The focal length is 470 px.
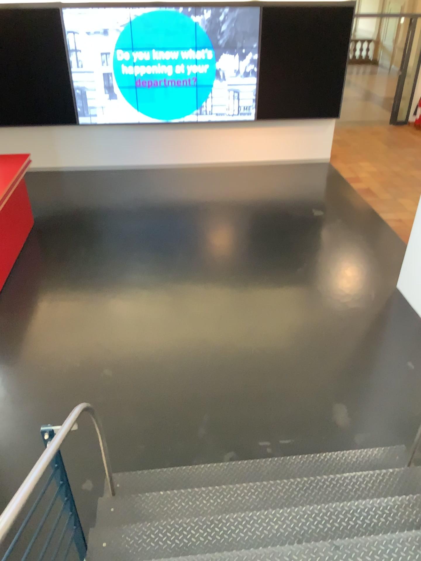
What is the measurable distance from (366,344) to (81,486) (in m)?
2.91

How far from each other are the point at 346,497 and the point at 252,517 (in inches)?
23.9

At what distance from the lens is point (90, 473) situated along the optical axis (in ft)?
10.9

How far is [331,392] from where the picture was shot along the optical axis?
408 centimetres

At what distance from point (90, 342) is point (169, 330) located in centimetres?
79

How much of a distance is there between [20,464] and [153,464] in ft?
3.49

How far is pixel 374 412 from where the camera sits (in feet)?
12.7

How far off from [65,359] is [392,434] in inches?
114

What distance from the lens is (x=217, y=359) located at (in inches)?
175

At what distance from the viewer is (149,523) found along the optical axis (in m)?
2.63

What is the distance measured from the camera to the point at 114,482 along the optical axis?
3162 mm

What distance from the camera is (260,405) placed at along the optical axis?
3961 mm

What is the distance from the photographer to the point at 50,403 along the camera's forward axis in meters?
3.93

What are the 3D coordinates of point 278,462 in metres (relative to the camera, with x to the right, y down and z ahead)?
(0.49, 1.35, 3.35)

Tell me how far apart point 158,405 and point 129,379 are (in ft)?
1.35

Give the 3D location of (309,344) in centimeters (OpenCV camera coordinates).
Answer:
(98, 69, 461)

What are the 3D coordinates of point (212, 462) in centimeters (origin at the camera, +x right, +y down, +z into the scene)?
(2, 137, 339)

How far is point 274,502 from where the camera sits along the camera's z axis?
2.83 metres
